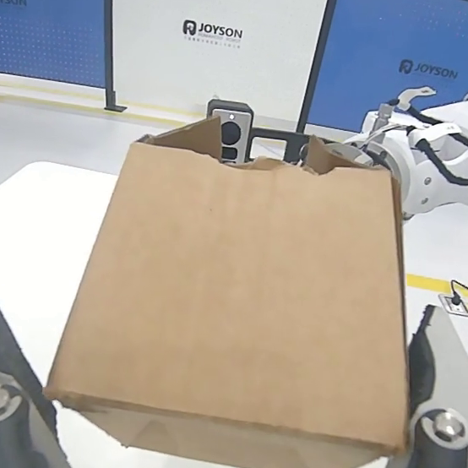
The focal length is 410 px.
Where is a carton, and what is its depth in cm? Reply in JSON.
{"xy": [245, 296], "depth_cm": 10.5}
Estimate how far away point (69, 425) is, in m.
0.326
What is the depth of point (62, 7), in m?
2.613
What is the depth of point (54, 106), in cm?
288.2
